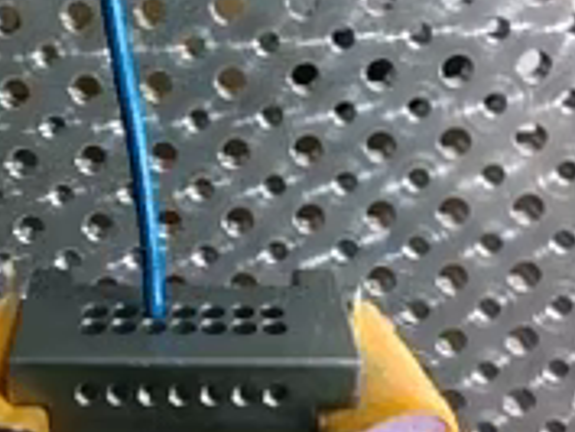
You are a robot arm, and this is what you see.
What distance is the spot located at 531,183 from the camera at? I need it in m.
0.280 m
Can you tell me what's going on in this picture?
A dark grey block with rows of holes and a blue wire running to it sits between yellow fingers, over a metal surface full of holes.
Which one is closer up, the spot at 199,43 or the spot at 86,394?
the spot at 86,394
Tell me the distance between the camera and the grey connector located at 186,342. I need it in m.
0.116 m
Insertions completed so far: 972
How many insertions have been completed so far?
972 insertions
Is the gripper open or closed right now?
It looks partly open, with its yellow fingers on either side of a dark grey block.
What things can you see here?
Grey connector, blue wire, yellow fingers, perforated metal surface
